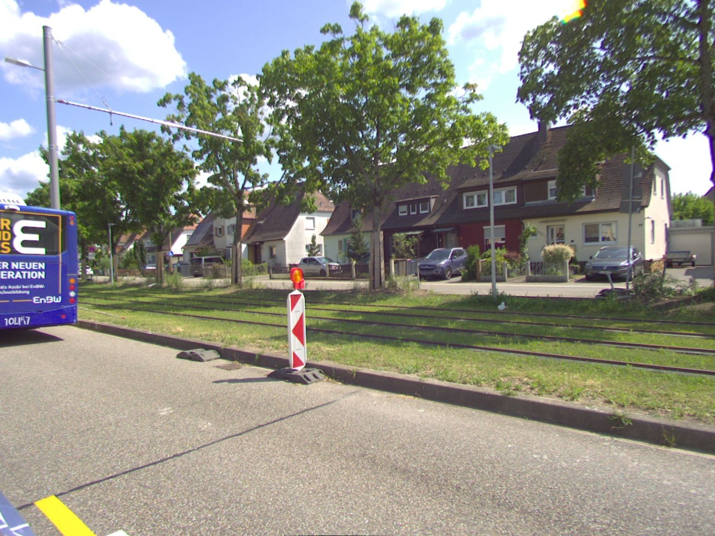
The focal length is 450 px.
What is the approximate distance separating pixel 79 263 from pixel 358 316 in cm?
692

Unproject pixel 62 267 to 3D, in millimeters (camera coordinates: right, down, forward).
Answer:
(-6079, -13, 8914)

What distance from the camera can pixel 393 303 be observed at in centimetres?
1531

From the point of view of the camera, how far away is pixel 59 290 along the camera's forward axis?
8.87 metres

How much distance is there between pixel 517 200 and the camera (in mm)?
28822

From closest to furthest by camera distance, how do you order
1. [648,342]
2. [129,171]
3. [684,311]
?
[648,342] < [684,311] < [129,171]

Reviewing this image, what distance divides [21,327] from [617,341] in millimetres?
11088

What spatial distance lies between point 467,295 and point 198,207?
1876 cm

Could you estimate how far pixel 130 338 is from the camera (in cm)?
1004

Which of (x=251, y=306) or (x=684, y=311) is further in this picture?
(x=251, y=306)

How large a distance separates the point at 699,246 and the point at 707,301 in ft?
74.6

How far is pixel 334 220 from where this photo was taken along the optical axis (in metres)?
39.4

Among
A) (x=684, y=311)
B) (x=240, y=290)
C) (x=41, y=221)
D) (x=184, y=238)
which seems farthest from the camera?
(x=184, y=238)

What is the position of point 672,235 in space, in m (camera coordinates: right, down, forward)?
(20.62, -2.10, 30.20)

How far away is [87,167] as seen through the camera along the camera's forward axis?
3878 cm

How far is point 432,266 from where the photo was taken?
25.0 metres

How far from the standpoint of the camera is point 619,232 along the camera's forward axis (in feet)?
80.8

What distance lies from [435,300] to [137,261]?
204 ft

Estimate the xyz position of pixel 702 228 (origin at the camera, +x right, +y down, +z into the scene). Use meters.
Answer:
(21.65, -2.42, 29.03)

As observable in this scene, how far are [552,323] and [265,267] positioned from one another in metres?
34.7

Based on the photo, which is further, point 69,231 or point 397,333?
point 69,231

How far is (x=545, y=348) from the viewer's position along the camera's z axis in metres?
7.51

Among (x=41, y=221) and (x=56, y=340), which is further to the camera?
(x=56, y=340)
